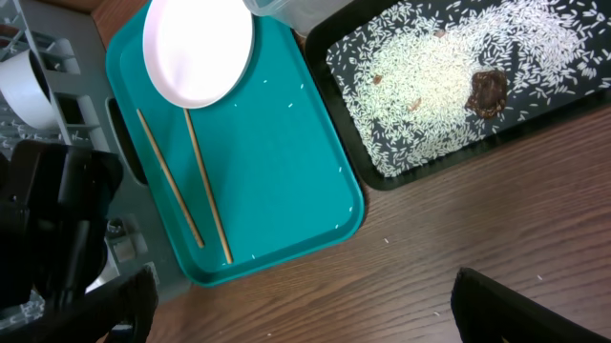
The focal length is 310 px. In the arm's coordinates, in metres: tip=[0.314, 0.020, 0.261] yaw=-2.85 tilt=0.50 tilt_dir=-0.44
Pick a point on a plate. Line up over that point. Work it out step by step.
Plate: at (198, 30)
Going straight down, the gripper lands at: (396, 179)
Gap right in the image ~ -0.268 m
Gap up in the image ~ 0.193 m
Image right, in the arm's axes = (cos(yaw), sin(yaw)) = (cos(-2.85), sin(-2.85)) = (-0.958, -0.287)
Image up, in the arm's axes = (-sin(yaw), cos(yaw)) = (0.287, -0.958)
Move = gap right * image right + gap up * image up = -0.268 * (-0.958, -0.287) + 0.193 * (0.287, -0.958) = (0.312, -0.108) m
Target = tip + move = (0.314, 0.020) + (0.312, -0.108) = (0.626, -0.088) m
Distance to move = sqrt(0.312**2 + (-0.108)**2) = 0.330 m
Lined up already (within 0.02 m)? 0.330 >= 0.02, so no
